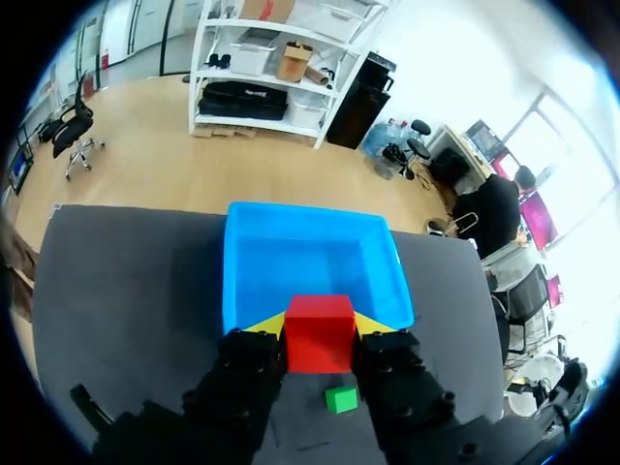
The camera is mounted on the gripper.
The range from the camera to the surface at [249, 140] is 143 centimetres.
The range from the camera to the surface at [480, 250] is 139 centimetres.
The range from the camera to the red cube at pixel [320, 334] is 9 centimetres.
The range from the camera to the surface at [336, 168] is 163 centimetres.
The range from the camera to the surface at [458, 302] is 39 centimetres.
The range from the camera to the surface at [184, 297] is 21 centimetres.
